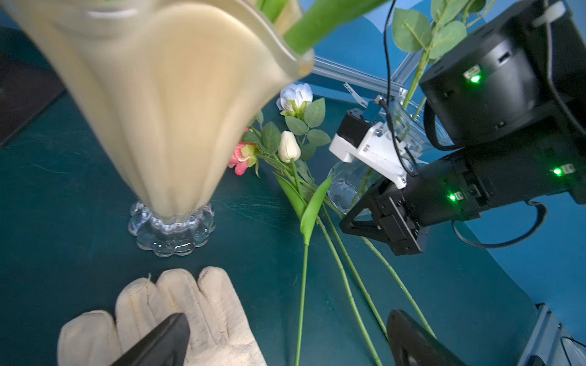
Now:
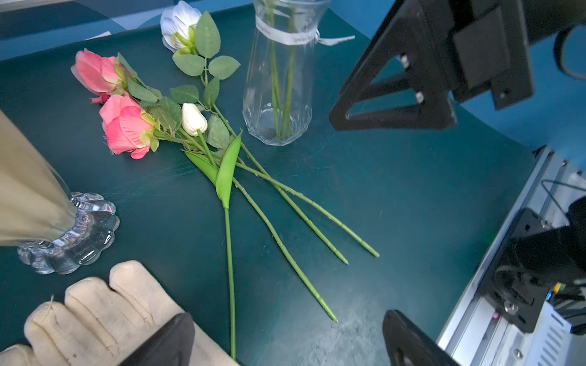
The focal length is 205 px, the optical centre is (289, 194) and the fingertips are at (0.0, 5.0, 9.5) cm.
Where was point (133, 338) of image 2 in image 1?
[208, 349]
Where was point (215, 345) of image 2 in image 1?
out of view
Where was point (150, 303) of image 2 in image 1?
[228, 317]
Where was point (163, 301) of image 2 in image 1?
[242, 321]
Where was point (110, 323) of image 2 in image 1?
[192, 323]
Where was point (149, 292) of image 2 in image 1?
[230, 306]
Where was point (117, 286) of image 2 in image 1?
[205, 288]
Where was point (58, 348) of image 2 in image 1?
[139, 331]
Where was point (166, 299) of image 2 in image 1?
[244, 320]
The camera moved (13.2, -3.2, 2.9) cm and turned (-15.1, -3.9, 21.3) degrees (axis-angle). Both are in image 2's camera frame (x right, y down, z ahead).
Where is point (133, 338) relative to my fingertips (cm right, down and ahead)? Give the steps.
In image 1: (208, 349)
Lens distortion: small
With the camera's turn undone = (208, 349) rotated by (15.1, 3.9, -21.3) degrees = (277, 289)
Shift in x = 277 - 133 = 144 px
Pixels from centre = 277 - 289 = -12 px
Depth = (focal length · move right - pixels from centre · move ahead) / shift = (205 · 13.2 - (-12) · 2.9) / 144 = (2706 - (-34.8)) / 144 = 2740.8 / 144 = 19.0 cm
Right of the camera ≈ -14.5 cm
Down from the camera ≈ 12.4 cm
Offset = (right, down, depth) - fingertips = (-14.5, 12.4, 19.0) - (0.0, 5.0, 9.5) = (-14.5, 7.4, 9.5) cm
Between the fingers? no
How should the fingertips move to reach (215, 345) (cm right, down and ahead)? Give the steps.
In image 1: out of view, so can't triangulate
Estimated depth ≈ 20.5 cm
Right of the camera ≈ -7.4 cm
Down from the camera ≈ 14.1 cm
Offset = (right, down, depth) - fingertips = (-7.4, 14.1, 20.5) - (0.0, 5.0, 9.5) = (-7.4, 9.1, 11.0) cm
Between the fingers? no
